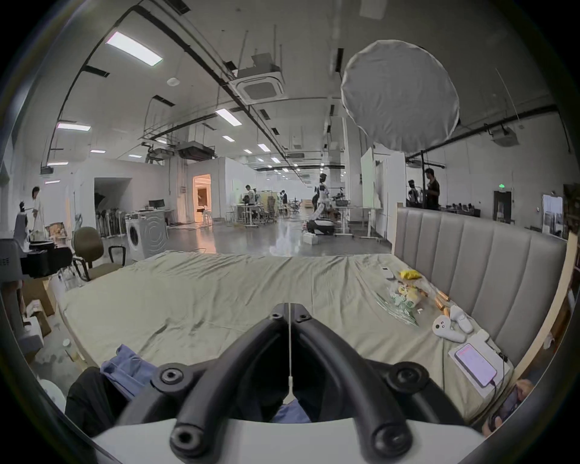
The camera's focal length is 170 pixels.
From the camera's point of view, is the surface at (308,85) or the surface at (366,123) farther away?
the surface at (308,85)
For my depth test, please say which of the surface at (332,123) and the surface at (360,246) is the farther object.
the surface at (332,123)
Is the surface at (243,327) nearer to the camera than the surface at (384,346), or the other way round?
the surface at (384,346)
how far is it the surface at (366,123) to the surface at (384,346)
1.36 metres
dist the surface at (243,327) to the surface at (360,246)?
3.08 metres
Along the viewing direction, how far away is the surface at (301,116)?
6.49 metres
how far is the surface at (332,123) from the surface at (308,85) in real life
2.18 metres
